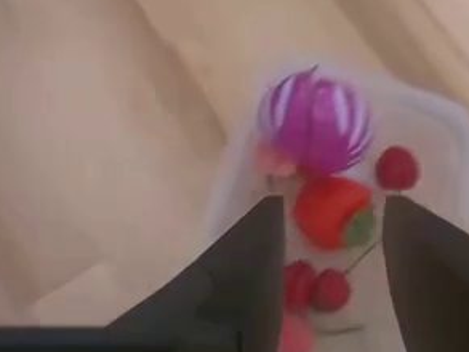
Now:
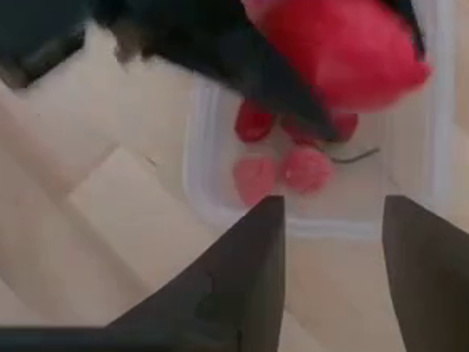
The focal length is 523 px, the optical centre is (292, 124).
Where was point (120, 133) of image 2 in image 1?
[104, 245]
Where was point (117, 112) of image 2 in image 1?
[107, 221]
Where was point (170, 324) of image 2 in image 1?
on the gripper
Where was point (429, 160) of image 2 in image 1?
hidden
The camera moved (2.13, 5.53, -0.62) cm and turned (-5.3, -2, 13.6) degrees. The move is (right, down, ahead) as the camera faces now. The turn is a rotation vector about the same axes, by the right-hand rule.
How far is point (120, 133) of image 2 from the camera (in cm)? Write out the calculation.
Same point in image 1: (104, 245)
Lens distortion: small
Corrected for the turn = (104, 245) rotated by (5.3, 2, -13.6) degrees = (155, 232)
Shift in y = 232 - 133 = 99 px
Pixels from centre = 232 - 124 = 108 px
Depth = (focal length · move down - pixels from centre · move ahead) / shift = (523 · 5.53 - 108 · (-0.62)) / 99 = (2892.19 - (-66.96)) / 99 = 2959.15 / 99 = 29.9 cm
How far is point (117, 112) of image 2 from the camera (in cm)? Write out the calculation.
Same point in image 1: (107, 221)
Lens distortion: small
Corrected for the turn = (107, 221) rotated by (5.3, 2, -13.6) degrees = (151, 209)
Shift in y = 209 - 112 = 97 px
Pixels from centre = 209 - 124 = 85 px
Depth = (focal length · move down - pixels from centre · move ahead) / shift = (523 · 5.53 - 85 · (-0.62)) / 97 = (2892.19 - (-52.7)) / 97 = 2944.89 / 97 = 30.4 cm
